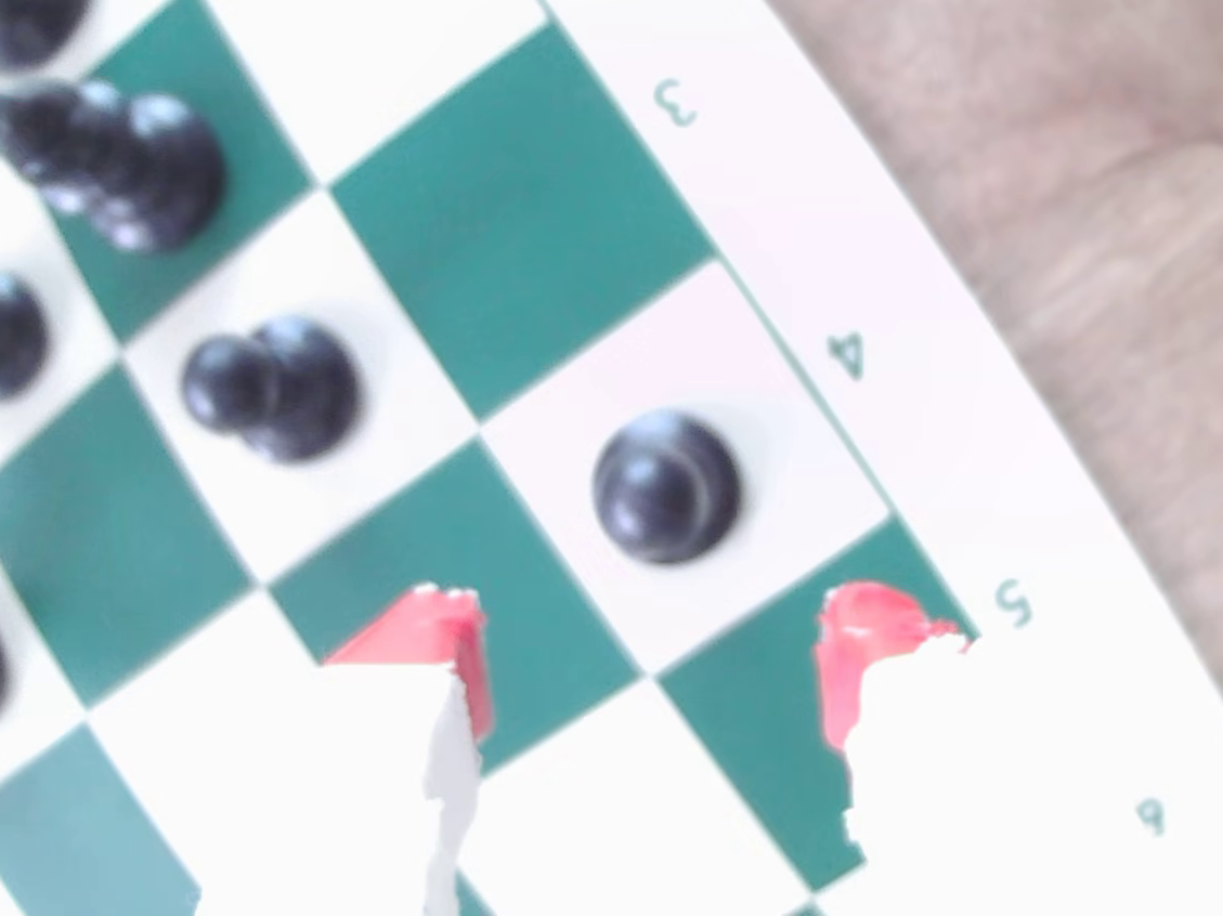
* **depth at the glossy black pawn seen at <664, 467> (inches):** 6
